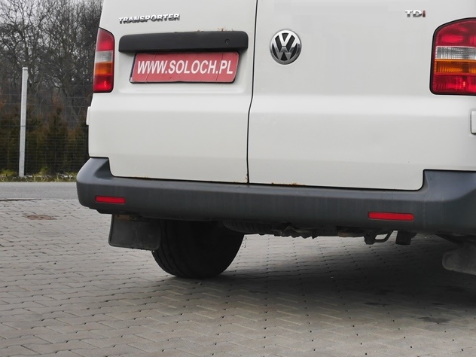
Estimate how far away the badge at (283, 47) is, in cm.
409.8
